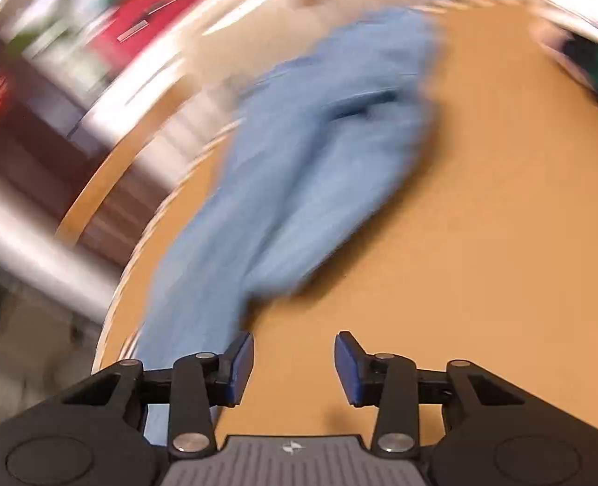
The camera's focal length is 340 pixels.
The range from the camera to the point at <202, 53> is 1.070 meters.
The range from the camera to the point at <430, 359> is 0.211 meters.
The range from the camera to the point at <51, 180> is 1.716 meters.
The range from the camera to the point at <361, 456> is 0.051 meters.
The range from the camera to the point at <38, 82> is 1.280 meters.
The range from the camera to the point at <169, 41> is 1.003 meters.
